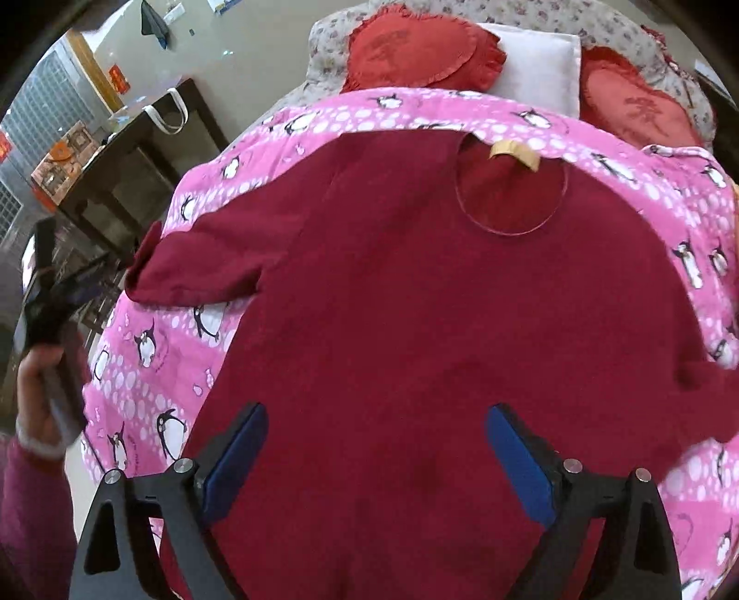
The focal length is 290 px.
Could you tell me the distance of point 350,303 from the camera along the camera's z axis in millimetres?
211

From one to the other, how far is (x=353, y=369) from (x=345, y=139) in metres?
0.21

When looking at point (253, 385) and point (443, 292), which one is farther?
point (253, 385)

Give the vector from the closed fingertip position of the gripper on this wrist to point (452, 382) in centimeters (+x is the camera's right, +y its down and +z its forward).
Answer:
(5.2, -0.1, 4.9)

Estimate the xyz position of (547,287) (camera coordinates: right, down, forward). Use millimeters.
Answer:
(116, -26, 161)

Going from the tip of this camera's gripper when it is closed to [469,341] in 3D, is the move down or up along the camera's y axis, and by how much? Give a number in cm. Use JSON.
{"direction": "up", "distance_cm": 2.8}

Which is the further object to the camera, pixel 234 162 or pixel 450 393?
pixel 234 162

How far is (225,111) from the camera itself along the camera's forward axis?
45.19 inches

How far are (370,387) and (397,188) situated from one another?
160mm

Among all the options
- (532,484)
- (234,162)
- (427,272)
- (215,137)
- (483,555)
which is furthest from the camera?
(215,137)

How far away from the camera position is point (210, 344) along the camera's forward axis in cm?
25.9

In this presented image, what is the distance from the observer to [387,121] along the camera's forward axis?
0.894 ft

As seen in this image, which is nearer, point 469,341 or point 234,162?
point 469,341

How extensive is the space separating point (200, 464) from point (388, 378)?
0.14 meters

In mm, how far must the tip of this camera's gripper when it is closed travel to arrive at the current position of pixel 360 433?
66

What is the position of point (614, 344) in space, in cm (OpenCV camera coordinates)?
(15.7, 1.1, 13.4)

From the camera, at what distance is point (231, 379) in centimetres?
22.6

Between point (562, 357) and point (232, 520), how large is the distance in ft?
0.90

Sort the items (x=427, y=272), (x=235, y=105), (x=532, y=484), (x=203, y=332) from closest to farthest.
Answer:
(x=532, y=484) < (x=427, y=272) < (x=203, y=332) < (x=235, y=105)

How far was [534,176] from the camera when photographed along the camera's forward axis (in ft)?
0.59

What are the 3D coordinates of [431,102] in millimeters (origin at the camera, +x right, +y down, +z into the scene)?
(80, -299, 287)

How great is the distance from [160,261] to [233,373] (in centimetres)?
20.9

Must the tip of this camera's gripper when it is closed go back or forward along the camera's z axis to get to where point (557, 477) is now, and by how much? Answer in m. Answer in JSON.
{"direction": "back", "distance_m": 0.070}

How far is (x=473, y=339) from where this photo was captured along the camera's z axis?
17.3 cm

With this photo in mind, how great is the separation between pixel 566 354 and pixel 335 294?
17.0cm

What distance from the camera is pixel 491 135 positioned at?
21.7cm

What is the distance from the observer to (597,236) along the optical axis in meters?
0.15
